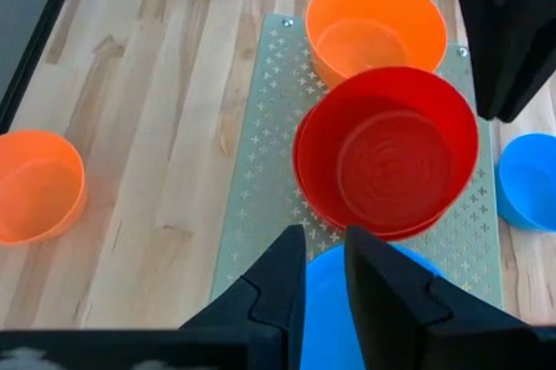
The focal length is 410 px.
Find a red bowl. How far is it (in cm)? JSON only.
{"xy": [386, 136], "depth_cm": 32.0}
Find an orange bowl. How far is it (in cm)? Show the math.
Position in the image: (375, 26)
Endpoints: (307, 35), (439, 14)
Size in pixels = sqrt((439 - 307)^2 + (35 - 14)^2) = 134 px
Real size ≈ 11.5 cm
Distance from the camera = focal length * real size / size in pixels = 410 * 11.5 / 134 = 35.2 cm
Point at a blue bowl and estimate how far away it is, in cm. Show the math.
Position in the image: (549, 197)
Endpoints: (548, 135), (548, 230)
Size in pixels = 230 - 135 = 95 px
Real size ≈ 11.2 cm
Distance from the camera = focal length * real size / size in pixels = 410 * 11.2 / 95 = 48.3 cm
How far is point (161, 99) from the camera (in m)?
0.49
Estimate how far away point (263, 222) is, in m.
0.31
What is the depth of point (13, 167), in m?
0.43
